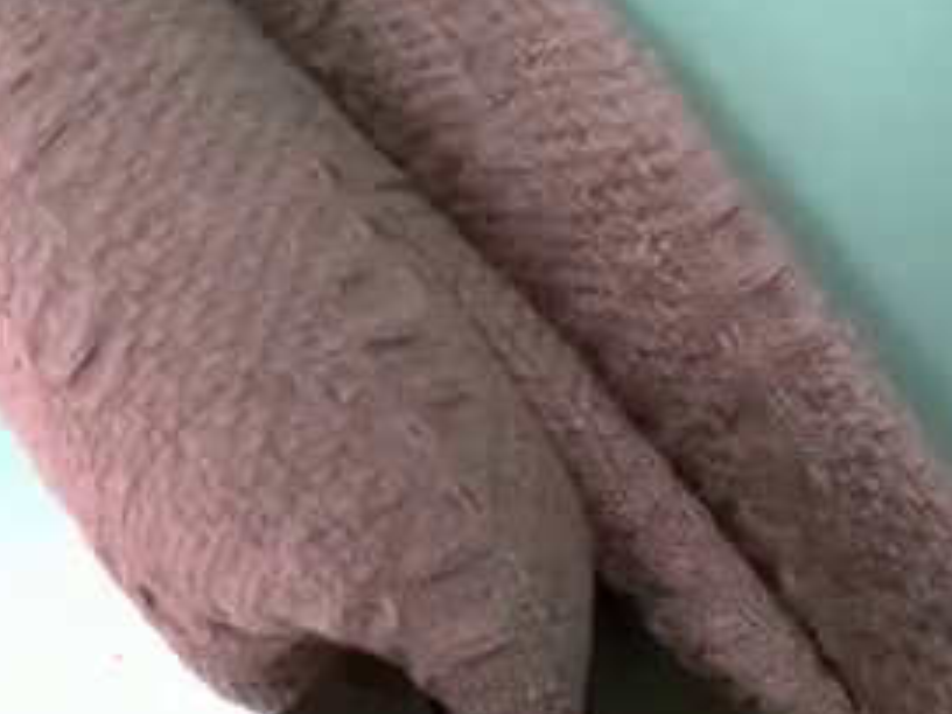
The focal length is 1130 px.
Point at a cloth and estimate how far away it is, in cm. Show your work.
Location: (421, 369)
Edge pixels: (116, 574), (715, 154)
Span in the image = sqrt((715 - 116)^2 + (574 - 154)^2) = 732 px
True span: about 6.6 cm
Depth = focal length * true span / span in the image = 1130 * 6.6 / 732 = 10.2 cm
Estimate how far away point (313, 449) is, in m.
0.095
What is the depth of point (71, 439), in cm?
10.7
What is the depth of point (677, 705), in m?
0.079
